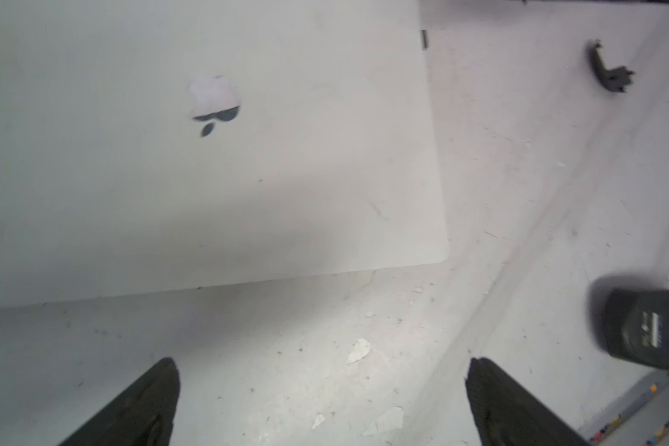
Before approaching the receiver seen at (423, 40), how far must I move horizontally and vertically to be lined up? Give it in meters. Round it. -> right by 0.08 m and up by 0.10 m
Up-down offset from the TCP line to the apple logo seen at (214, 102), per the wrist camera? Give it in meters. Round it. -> up by 0.06 m
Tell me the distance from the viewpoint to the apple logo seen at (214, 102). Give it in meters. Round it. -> 0.18 m
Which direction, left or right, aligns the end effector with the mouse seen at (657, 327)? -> right
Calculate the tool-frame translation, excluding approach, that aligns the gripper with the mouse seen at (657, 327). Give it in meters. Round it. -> right by 0.25 m and down by 0.09 m
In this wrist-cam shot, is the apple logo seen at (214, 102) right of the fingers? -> no
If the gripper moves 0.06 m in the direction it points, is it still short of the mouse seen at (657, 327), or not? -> yes
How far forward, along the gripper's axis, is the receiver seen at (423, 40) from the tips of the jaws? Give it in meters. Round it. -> 0.21 m
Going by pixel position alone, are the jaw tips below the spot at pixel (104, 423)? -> no
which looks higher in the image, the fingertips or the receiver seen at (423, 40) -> the receiver seen at (423, 40)
